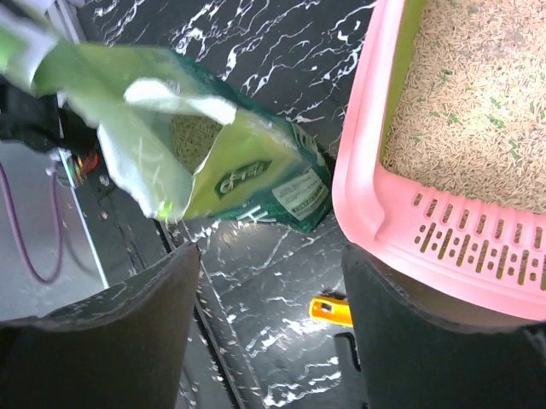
Who is nearer to the camera, pixel (x=159, y=183) or the litter near (x=478, y=103)?
Pixel (x=159, y=183)
Pixel (x=299, y=263): less than 20 cm from camera?
No
Which one is more in the foreground, pixel (x=295, y=147) or pixel (x=165, y=230)?
Pixel (x=295, y=147)
I'd like to know which is nearer the camera: pixel (x=20, y=304) or pixel (x=349, y=297).
Pixel (x=349, y=297)
